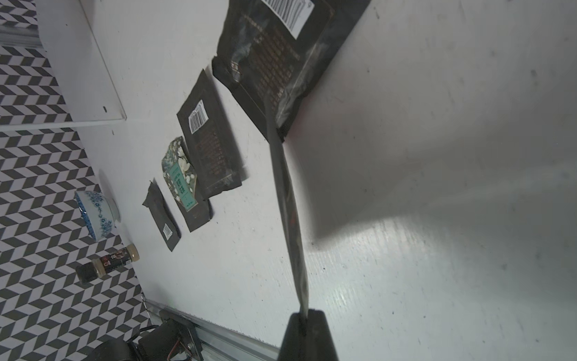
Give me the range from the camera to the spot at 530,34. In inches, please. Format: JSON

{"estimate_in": 2.8}

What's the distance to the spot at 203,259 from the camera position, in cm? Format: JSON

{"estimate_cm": 28.0}

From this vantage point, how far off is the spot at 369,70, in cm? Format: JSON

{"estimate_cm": 10.2}

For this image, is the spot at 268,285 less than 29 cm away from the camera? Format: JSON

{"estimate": true}

